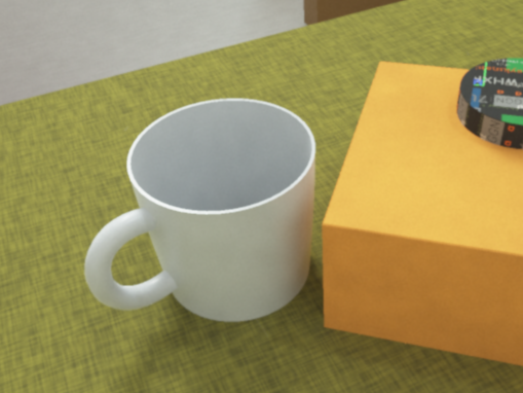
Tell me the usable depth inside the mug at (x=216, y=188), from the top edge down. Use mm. 65 mm
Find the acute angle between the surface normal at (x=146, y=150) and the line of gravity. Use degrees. 88°
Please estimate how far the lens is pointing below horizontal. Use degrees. 41°
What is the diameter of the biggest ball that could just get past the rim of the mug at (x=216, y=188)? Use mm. 74 mm
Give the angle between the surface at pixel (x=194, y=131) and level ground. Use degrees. 88°
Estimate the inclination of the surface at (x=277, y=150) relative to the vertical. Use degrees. 3°
